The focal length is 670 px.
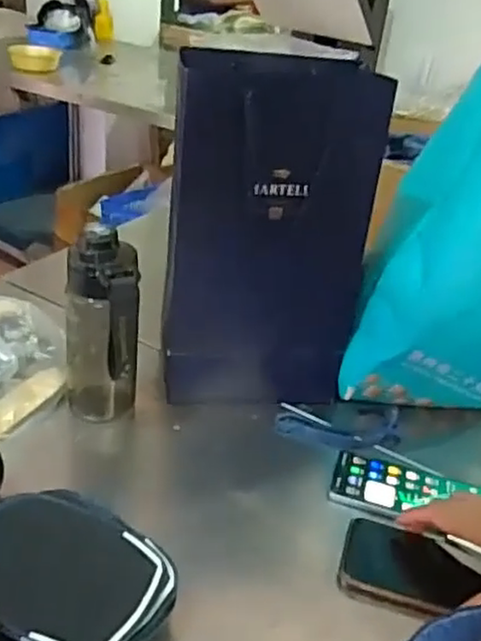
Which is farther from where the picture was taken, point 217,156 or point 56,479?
point 56,479

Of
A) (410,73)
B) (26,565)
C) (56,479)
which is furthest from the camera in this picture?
(410,73)

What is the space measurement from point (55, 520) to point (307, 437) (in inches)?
12.09

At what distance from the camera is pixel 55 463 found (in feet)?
2.40

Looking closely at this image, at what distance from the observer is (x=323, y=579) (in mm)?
580

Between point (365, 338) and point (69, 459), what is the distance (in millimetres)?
359

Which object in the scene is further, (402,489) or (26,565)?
(402,489)

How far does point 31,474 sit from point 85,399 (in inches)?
3.96

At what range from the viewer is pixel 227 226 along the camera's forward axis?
0.67m

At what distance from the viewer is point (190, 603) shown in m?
0.55

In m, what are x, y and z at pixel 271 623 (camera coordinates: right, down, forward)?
(0.025, 0.248, 0.537)

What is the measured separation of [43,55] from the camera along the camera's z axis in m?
2.44

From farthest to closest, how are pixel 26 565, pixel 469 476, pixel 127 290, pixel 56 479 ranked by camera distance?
pixel 469 476
pixel 56 479
pixel 127 290
pixel 26 565

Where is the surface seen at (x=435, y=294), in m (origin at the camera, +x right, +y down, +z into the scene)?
(0.201, -0.026, 0.706)

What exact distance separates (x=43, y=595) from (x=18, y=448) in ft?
0.84

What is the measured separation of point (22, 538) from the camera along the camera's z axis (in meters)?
0.53

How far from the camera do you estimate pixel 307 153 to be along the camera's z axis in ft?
2.17

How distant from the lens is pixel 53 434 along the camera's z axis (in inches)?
28.92

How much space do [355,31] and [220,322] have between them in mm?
1809

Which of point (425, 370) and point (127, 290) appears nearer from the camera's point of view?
point (127, 290)

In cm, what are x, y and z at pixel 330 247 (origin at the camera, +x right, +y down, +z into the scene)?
(9.2, -7.5, 70.0)

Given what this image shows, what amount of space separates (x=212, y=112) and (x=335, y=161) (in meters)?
0.13

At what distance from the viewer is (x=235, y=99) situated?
0.64 metres
